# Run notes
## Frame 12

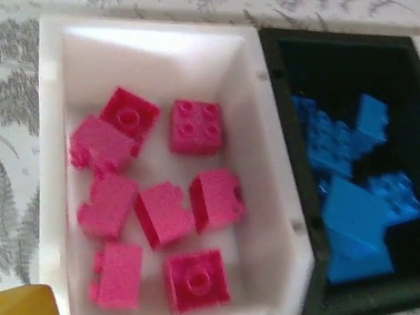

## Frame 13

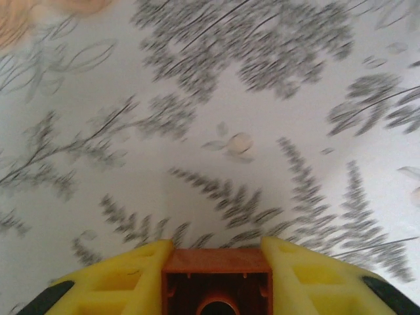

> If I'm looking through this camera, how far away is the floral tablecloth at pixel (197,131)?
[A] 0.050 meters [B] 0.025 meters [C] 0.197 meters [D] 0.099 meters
D
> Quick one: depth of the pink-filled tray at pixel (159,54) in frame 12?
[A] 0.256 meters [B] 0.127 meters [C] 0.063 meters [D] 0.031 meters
A
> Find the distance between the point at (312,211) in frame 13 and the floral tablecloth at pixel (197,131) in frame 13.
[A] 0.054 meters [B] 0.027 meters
A
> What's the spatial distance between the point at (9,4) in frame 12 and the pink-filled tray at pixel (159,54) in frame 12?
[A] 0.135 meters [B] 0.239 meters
A
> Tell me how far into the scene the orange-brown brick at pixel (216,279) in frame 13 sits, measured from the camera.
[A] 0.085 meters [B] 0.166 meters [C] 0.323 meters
A
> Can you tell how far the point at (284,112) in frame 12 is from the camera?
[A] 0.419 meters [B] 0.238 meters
B
